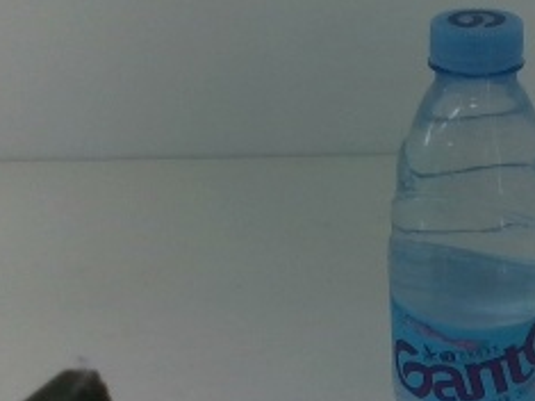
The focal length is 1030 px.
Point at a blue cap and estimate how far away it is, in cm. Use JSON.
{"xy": [474, 33], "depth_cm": 33.7}
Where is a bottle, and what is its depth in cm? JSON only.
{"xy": [474, 254], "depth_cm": 35.7}
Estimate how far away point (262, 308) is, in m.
0.493
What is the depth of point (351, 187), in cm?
61.9
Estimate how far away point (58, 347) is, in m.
0.466
